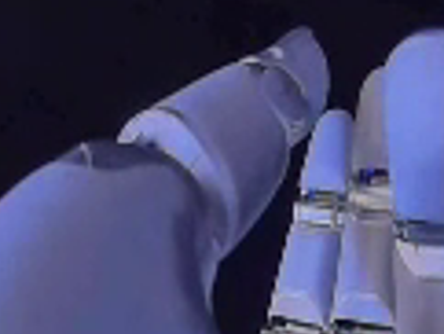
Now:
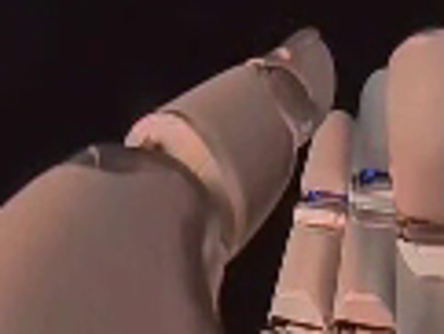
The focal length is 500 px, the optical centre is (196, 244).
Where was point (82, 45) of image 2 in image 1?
[112, 0]
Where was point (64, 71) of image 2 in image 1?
[94, 26]
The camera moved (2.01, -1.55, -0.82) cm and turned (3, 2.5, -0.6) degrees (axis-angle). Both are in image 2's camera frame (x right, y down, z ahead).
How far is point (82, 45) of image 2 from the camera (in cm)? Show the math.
Same point in image 1: (112, 0)
Lens distortion: too large to triangulate
Depth ~ 77.2 cm
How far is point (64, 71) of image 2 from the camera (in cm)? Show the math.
Same point in image 1: (94, 26)
Lens distortion: too large to triangulate
Depth ~ 76.8 cm
